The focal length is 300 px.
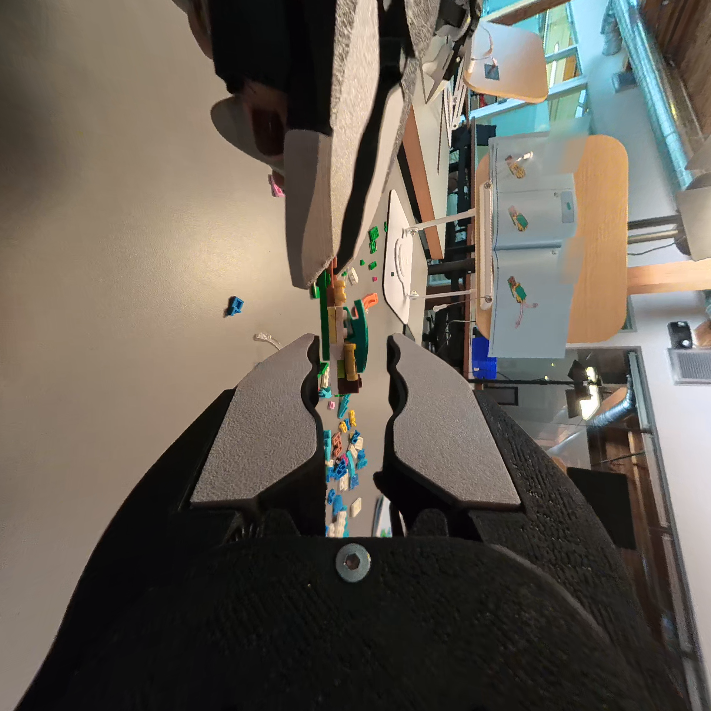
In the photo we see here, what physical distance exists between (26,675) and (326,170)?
0.225 metres

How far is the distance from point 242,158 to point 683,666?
4543 millimetres

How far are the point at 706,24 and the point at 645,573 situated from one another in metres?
6.406

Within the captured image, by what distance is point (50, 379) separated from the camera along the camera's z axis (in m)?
0.126

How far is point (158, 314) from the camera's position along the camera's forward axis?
0.167 metres

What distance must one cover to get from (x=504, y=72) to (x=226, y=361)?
1130mm

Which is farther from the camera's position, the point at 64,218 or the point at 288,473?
the point at 64,218

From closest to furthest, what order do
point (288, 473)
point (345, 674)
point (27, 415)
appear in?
point (345, 674) → point (288, 473) → point (27, 415)

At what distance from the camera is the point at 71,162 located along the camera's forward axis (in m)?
0.133

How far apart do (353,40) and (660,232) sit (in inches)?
35.64

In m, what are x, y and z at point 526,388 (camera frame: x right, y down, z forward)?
(2.115, 0.411, 3.700)

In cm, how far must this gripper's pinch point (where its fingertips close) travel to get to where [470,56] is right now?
108.1

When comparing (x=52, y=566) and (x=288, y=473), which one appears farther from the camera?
(x=52, y=566)

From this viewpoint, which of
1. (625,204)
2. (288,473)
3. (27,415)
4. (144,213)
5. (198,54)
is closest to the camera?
(288,473)

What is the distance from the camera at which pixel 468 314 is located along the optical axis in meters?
1.885

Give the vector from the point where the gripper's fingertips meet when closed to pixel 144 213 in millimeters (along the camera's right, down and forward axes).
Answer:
(-114, -66, 18)

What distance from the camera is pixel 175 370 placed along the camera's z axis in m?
0.176

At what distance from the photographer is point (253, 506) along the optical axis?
62 millimetres

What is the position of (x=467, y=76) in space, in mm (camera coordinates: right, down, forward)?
(302, -753, 805)

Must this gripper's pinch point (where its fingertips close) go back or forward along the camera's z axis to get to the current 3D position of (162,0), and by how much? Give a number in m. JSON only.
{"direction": "forward", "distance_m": 0.027}

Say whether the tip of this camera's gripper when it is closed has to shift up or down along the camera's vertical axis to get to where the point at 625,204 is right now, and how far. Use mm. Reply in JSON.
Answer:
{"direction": "up", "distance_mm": 238}

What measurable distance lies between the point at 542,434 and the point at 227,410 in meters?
4.245

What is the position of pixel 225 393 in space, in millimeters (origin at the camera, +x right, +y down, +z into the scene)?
(-38, 11, 88)

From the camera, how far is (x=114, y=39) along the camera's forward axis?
0.485 feet

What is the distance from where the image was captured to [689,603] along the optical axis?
2533 millimetres

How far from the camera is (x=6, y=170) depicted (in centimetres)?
11.5
